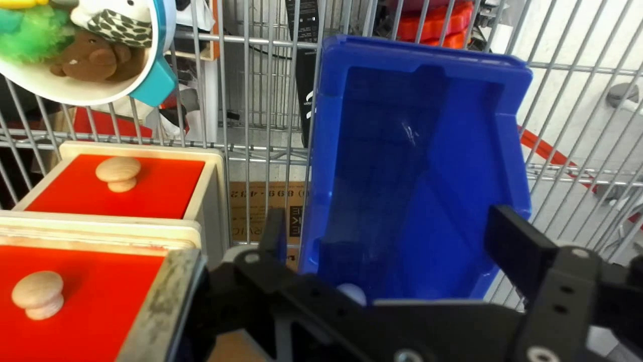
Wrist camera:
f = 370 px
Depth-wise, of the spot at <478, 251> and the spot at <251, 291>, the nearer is the spot at <251, 291>.
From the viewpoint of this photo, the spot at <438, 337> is 8.5 cm away.
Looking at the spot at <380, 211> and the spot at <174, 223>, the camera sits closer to the spot at <174, 223>.
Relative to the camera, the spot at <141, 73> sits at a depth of 24.9 cm.
